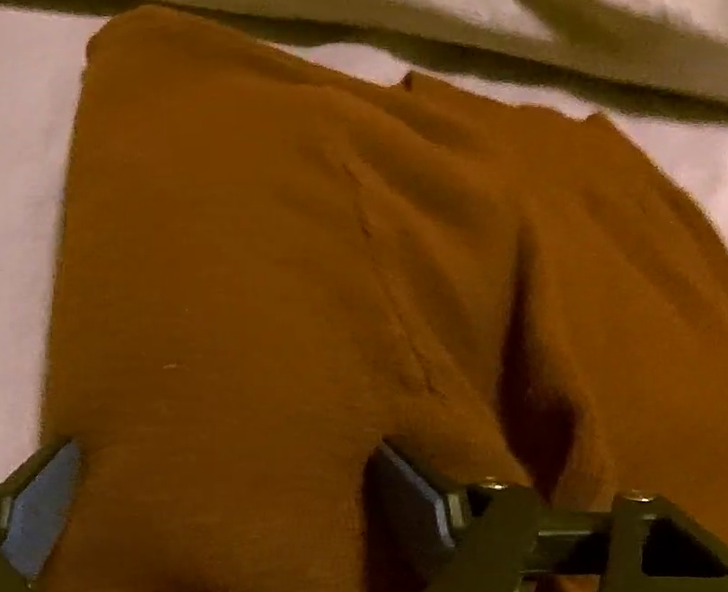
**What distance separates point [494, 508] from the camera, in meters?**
0.101 meters

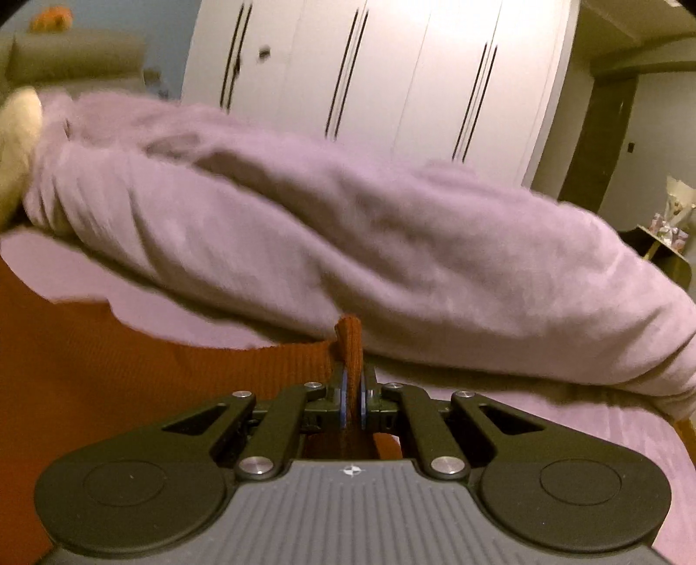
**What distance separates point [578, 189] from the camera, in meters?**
2.163 meters

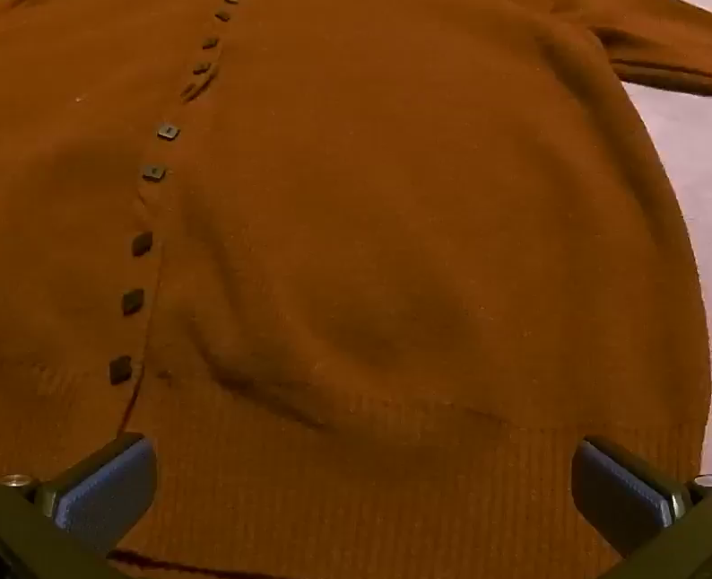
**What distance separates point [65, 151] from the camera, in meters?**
0.304 meters

